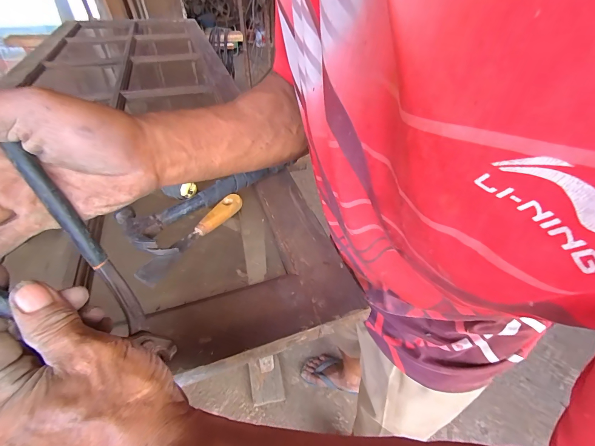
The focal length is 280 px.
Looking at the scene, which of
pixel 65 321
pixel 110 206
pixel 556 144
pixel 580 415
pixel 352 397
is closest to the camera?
pixel 556 144

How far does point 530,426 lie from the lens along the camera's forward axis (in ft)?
3.442

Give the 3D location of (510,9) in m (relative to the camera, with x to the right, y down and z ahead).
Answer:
(0.068, -0.068, 0.089)

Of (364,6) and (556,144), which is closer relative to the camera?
(556,144)

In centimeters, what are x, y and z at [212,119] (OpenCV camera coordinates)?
(-7.8, -9.5, 25.6)

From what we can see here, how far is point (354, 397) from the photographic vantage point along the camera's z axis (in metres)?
1.000

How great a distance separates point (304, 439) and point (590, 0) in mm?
226

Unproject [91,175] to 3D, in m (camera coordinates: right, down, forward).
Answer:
(-0.144, -0.033, 0.194)

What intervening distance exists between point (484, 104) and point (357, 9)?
0.097 meters

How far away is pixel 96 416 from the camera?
146mm

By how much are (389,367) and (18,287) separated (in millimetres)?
441

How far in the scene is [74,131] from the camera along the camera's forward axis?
0.168m

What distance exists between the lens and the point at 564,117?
0.088 metres

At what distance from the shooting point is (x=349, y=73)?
0.182 m

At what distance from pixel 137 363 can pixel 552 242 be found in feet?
0.716

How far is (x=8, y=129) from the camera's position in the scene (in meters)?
0.159

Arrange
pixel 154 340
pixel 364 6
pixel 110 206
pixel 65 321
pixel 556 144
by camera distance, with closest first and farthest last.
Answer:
pixel 556 144, pixel 364 6, pixel 65 321, pixel 110 206, pixel 154 340

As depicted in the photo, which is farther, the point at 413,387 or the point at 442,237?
the point at 413,387

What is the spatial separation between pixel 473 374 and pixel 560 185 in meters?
0.350

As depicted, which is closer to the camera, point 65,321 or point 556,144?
point 556,144

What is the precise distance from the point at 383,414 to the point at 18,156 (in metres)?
0.547

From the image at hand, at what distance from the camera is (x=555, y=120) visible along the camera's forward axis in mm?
89

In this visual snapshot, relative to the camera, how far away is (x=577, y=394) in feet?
0.391
